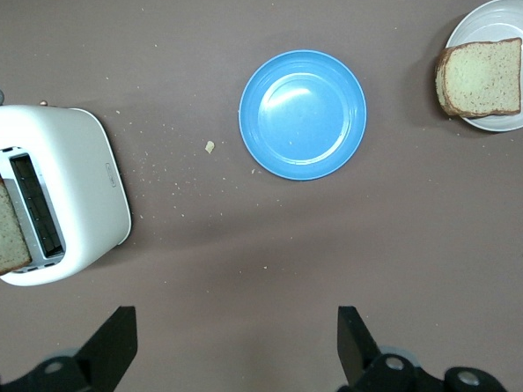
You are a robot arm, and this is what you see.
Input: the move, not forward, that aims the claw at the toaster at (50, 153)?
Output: Left: 9.4 inches, up: 3.0 inches
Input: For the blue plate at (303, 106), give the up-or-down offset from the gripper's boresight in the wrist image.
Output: Up: 6.0 inches
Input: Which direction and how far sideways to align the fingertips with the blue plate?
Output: Right: 3.1 inches
